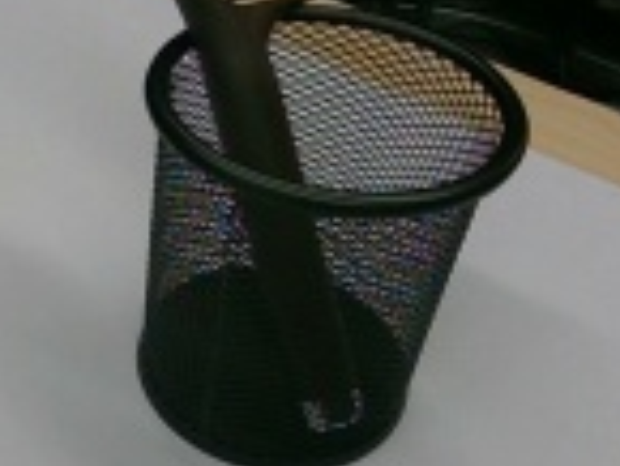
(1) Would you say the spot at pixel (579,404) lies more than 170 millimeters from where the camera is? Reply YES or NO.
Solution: YES
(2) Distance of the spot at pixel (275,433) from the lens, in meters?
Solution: Depth: 0.253 meters.
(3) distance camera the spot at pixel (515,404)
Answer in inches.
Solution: Approximately 11.8 inches.
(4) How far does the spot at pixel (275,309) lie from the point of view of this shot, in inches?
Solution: Estimated at 8.9 inches.
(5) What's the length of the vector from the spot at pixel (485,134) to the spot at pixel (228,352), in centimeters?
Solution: About 8.2 centimeters.
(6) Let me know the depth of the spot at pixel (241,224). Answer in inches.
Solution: Its depth is about 8.3 inches.
